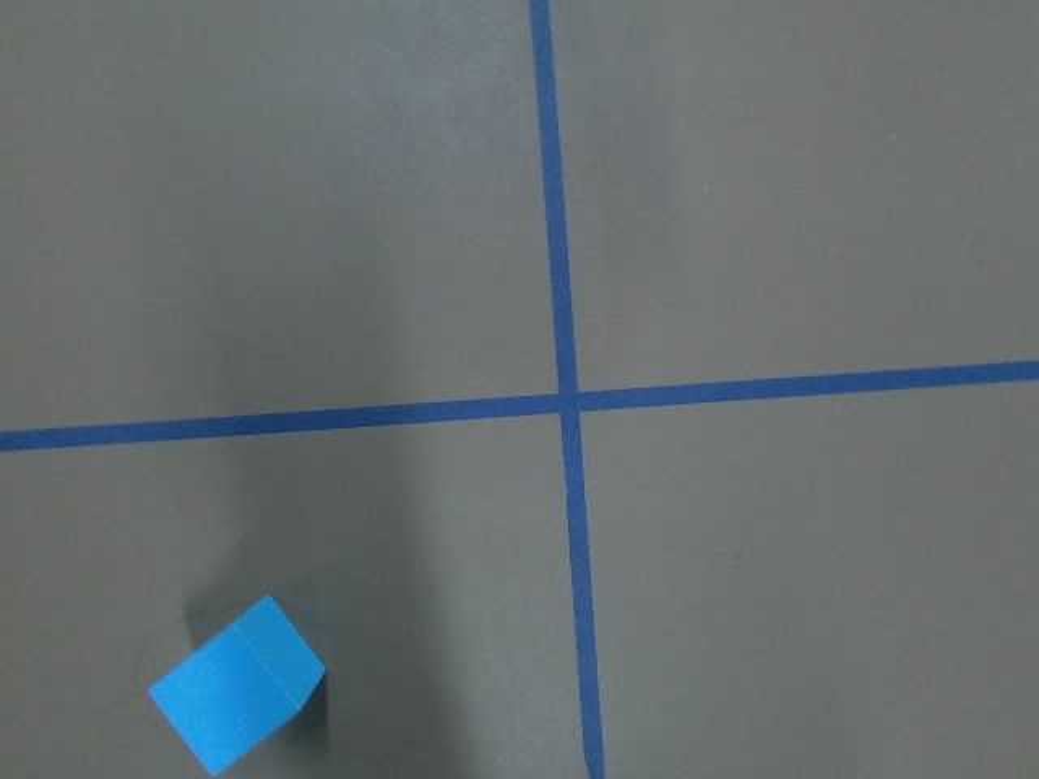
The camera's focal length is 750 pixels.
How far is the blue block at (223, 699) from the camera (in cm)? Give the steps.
Physical size ≈ 6.6 cm
Edge pixels: (180, 735), (301, 638)
Size in pixels = √((301 - 180)² + (735 - 638)²) = 155 px
Distance from the camera = focal length × physical size / size in pixels = 750 × 6.6 / 155 = 31.9 cm
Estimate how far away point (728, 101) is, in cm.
37.4
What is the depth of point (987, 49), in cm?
37.2
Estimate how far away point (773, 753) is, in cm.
37.2
